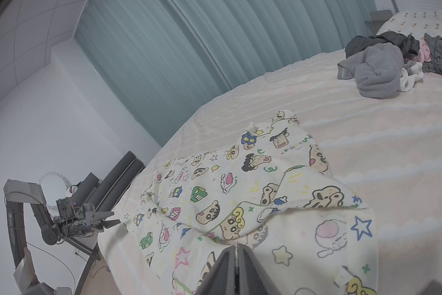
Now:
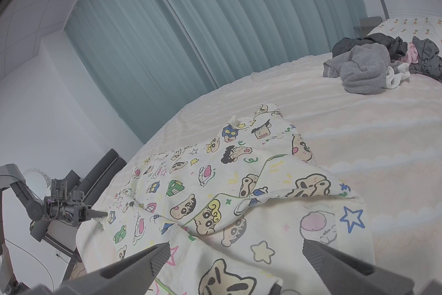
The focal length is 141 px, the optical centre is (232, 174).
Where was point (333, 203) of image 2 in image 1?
[346, 213]
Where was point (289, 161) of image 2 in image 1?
[307, 173]
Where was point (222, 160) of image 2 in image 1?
[243, 168]
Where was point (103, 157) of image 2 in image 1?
[121, 160]
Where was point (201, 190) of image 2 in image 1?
[224, 197]
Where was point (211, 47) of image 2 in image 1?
[222, 48]
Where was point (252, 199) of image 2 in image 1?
[274, 209]
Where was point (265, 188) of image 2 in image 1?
[284, 198]
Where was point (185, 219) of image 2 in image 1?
[211, 225]
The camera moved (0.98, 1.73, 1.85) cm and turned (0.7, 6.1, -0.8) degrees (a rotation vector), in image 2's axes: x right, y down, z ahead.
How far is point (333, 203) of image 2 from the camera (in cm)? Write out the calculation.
In image 1: (346, 213)
Lens distortion: too large to triangulate
Depth ~ 11.8 cm
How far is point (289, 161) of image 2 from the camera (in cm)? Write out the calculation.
In image 1: (307, 173)
Lens distortion: too large to triangulate
Depth ~ 16.5 cm
